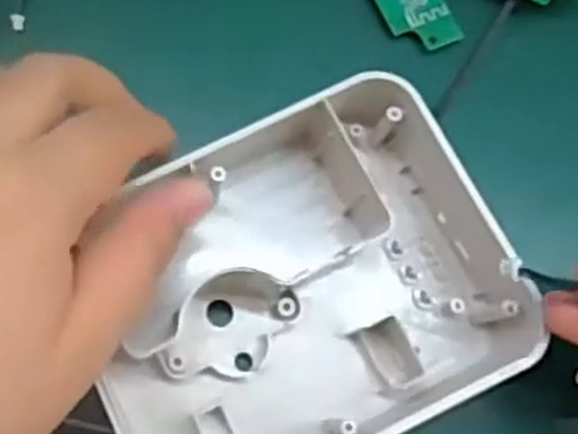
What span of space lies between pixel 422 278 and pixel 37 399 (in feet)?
0.453

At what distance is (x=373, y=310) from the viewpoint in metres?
0.301

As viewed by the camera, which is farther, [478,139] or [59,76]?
[478,139]

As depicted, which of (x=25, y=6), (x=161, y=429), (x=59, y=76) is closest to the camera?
(x=59, y=76)

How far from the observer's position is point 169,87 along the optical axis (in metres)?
0.312

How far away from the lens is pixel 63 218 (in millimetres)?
222

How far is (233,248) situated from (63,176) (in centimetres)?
9.3

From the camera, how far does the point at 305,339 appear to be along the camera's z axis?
0.296m

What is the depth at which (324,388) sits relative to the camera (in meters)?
0.293

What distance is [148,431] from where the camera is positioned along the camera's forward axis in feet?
0.922

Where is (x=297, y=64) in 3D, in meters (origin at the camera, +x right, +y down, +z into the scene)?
(0.003, -0.056, 0.322)

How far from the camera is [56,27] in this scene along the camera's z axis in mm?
311

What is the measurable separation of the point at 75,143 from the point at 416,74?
146mm

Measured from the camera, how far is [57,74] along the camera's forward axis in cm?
25.1

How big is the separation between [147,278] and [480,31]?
0.160 metres

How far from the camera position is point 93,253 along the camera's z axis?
0.232 metres

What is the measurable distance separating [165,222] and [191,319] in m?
0.059

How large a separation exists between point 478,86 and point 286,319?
4.43 inches

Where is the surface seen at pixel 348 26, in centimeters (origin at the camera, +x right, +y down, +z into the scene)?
(2.2, -7.1, 32.6)

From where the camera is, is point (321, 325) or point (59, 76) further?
point (321, 325)

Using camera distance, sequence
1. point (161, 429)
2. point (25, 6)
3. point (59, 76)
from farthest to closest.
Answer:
point (25, 6)
point (161, 429)
point (59, 76)

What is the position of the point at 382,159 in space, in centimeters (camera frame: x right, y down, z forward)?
(3.2, -2.0, 30.9)
